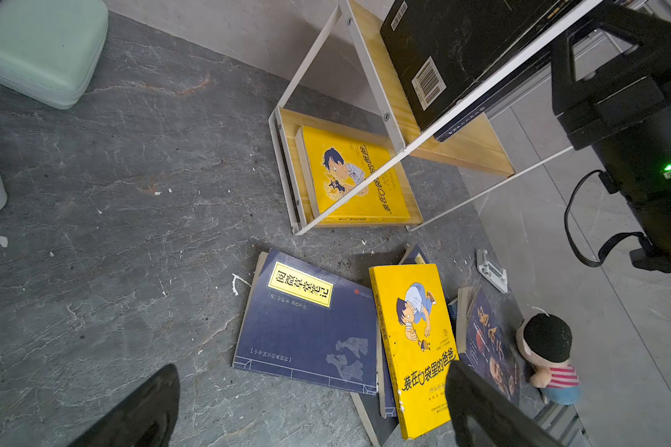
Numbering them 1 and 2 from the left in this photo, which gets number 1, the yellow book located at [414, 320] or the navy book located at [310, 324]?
The navy book.
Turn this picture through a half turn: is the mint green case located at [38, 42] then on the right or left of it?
Right.
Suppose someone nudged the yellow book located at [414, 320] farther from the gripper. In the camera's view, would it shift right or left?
Right.
